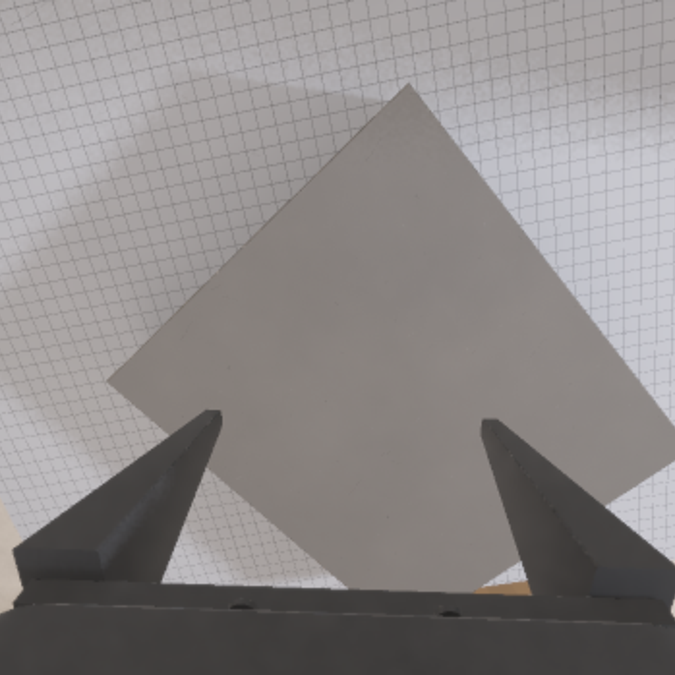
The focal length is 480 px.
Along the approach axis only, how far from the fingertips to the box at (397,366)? 7.9 centimetres.
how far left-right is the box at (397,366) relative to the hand Right 2.1 centimetres.
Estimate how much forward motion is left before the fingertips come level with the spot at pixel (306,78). 13.8 centimetres.
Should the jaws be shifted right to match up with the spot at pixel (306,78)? No.
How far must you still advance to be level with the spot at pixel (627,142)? 13.9 centimetres.
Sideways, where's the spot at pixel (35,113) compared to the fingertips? Left 16.7 centimetres.
